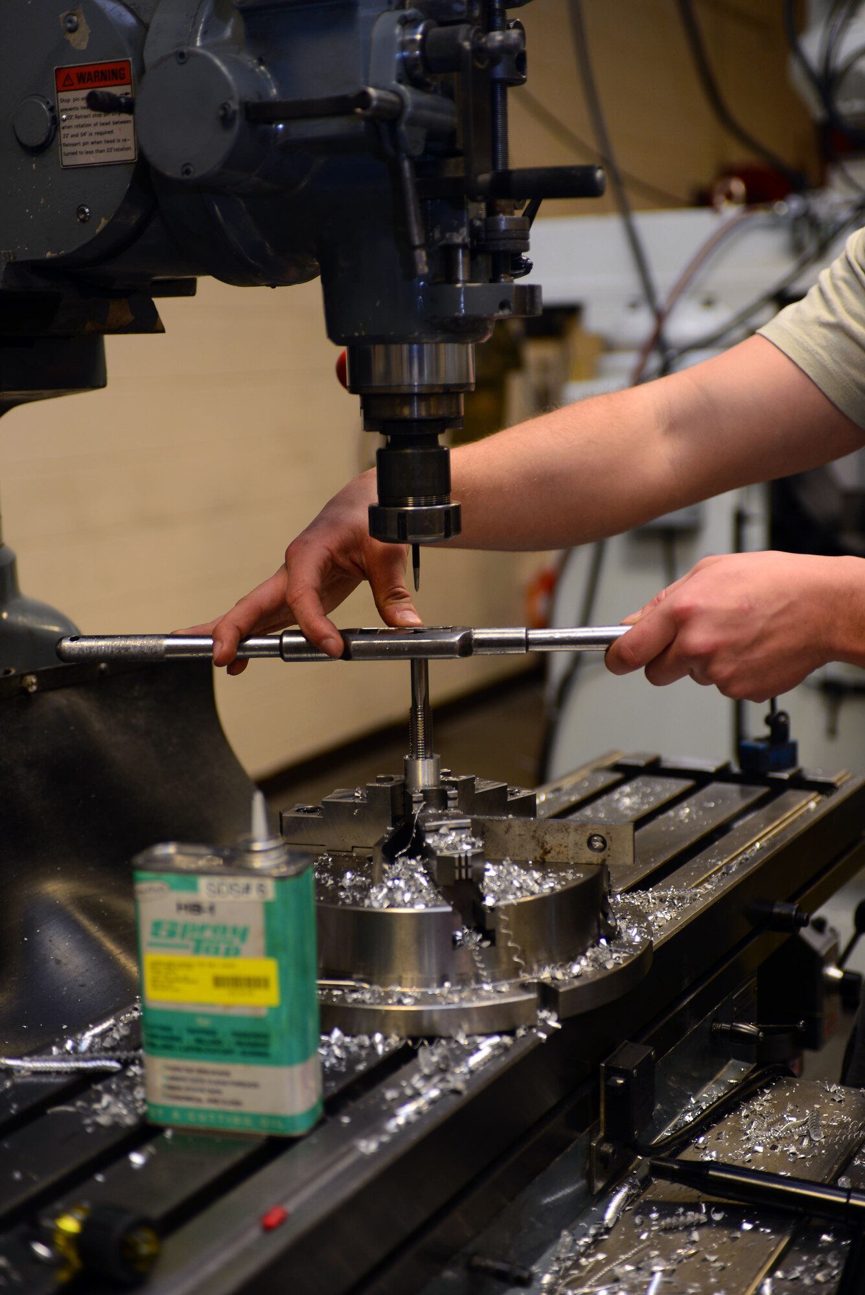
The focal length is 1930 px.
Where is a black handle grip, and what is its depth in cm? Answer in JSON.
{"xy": [544, 182], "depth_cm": 124.4}
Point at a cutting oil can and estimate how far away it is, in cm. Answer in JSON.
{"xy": [229, 985], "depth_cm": 112.6}
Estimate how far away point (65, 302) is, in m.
1.390
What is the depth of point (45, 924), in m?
1.462
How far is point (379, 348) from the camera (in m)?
1.300
